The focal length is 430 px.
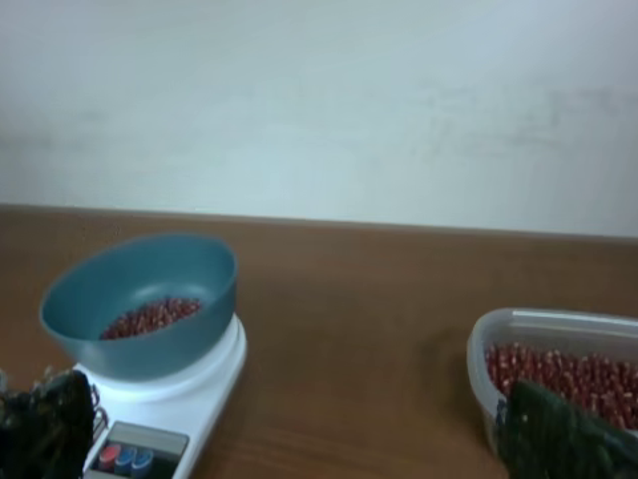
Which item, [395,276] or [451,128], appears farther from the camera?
[451,128]

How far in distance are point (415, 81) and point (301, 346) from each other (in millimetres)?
368

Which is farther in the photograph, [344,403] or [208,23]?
[208,23]

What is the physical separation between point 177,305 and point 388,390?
22.4 centimetres

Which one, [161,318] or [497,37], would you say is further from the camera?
[497,37]

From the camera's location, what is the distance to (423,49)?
0.546 meters

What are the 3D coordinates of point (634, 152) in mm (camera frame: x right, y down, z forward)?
(394, -109, 550)

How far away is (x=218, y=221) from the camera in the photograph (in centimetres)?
71.5

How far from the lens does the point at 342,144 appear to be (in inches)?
24.73

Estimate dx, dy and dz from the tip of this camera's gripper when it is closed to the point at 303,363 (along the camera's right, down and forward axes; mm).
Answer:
(-11, 86, 325)

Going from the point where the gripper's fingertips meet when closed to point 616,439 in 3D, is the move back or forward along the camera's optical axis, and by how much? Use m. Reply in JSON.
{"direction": "back", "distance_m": 0.027}

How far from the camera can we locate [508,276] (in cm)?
53.4

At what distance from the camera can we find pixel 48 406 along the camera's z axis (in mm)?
77

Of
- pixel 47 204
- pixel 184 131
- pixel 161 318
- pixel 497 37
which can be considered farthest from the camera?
pixel 47 204

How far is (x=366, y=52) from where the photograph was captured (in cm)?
56.1

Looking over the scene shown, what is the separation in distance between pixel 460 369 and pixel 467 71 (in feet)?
1.196

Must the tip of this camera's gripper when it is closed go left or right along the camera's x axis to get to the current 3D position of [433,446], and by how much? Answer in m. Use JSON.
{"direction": "right", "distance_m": 0.093}

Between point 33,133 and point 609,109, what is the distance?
2.901ft

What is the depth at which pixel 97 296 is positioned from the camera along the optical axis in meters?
0.419

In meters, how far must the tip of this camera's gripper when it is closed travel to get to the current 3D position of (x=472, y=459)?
0.291

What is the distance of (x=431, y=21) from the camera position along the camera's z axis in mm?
528

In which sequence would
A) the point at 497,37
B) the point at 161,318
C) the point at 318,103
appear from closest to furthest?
the point at 161,318 → the point at 497,37 → the point at 318,103

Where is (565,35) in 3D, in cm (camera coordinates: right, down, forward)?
(28.5, -23.6, 50.6)

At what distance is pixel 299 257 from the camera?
0.597 m

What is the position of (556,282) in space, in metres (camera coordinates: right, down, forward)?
(0.280, 0.051, 0.519)

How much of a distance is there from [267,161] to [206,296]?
0.289 meters

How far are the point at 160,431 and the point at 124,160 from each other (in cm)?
53.0
